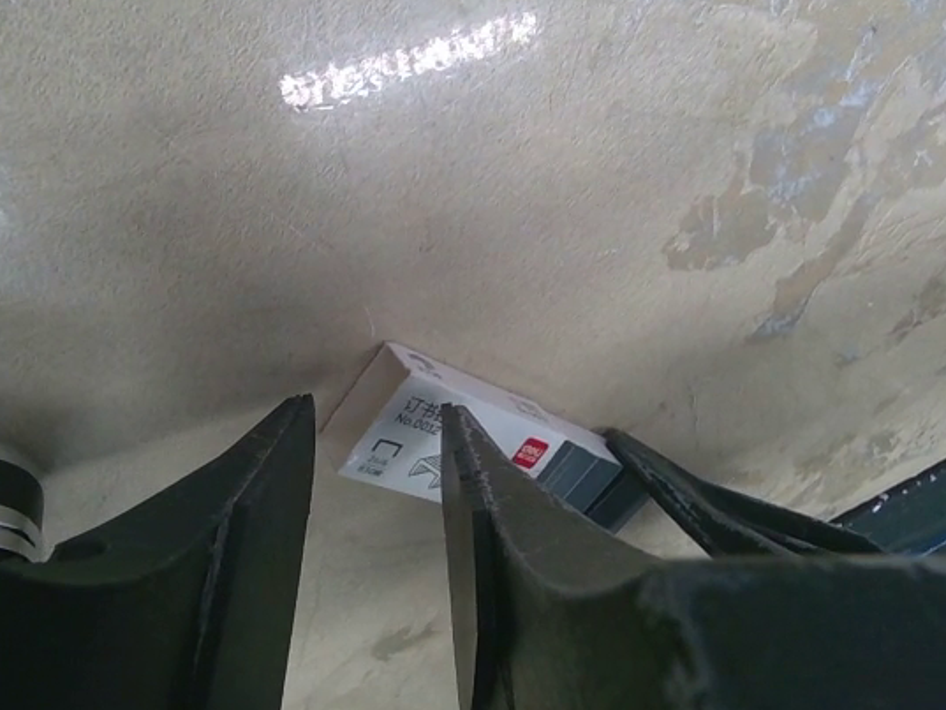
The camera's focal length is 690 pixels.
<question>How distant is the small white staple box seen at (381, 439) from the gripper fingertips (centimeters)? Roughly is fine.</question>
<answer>1 cm.</answer>
